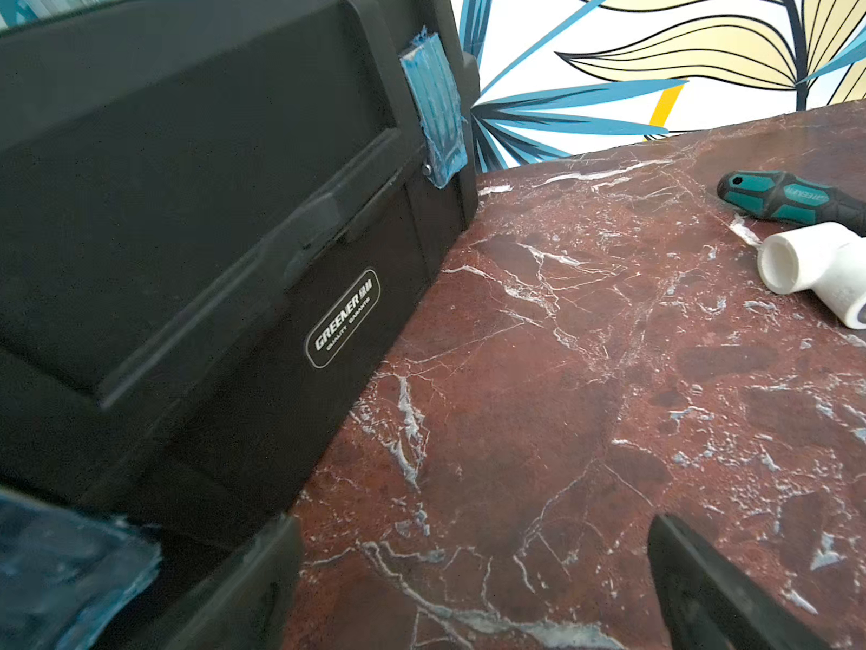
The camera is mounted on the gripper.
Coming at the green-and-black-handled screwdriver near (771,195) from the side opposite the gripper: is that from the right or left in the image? right
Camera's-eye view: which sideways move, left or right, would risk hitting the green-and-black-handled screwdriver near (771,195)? right
